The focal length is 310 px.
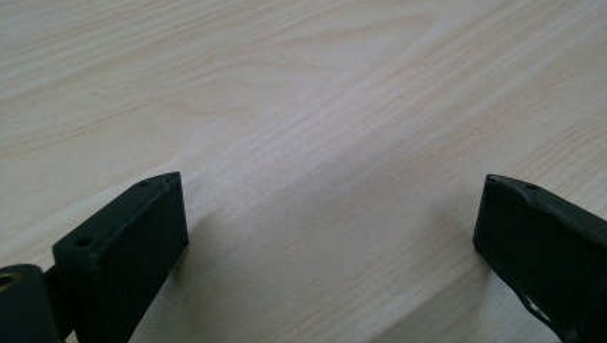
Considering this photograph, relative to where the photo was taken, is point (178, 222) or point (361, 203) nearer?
point (178, 222)

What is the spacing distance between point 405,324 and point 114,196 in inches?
4.09

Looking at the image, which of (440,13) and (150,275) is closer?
(150,275)

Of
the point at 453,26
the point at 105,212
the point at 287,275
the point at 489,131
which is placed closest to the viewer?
the point at 105,212

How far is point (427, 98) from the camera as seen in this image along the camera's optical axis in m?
0.125

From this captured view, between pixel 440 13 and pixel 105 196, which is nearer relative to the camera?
pixel 105 196

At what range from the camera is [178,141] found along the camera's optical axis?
0.387 ft

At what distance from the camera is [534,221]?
7.1 cm

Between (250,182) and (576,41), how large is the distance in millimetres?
155

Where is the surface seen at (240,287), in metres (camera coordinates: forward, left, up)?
(0.095, 0.019, -0.035)

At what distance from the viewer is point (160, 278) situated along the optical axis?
7.6cm

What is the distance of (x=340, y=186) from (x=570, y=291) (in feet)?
0.212

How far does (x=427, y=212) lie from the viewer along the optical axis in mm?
105

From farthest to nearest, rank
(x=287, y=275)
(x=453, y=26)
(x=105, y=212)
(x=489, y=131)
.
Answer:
(x=453, y=26)
(x=489, y=131)
(x=287, y=275)
(x=105, y=212)

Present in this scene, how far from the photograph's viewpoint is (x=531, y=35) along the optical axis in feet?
0.459

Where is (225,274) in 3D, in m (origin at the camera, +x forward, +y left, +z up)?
(0.097, 0.024, -0.032)

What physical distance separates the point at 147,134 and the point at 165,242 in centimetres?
5.8

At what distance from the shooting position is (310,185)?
10.9 centimetres

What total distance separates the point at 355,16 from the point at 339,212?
0.097 meters

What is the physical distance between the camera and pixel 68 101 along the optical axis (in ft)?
0.416

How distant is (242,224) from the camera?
0.104m

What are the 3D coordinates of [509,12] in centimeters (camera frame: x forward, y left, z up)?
(14.7, -9.7, 7.5)

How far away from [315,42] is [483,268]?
11.0 cm
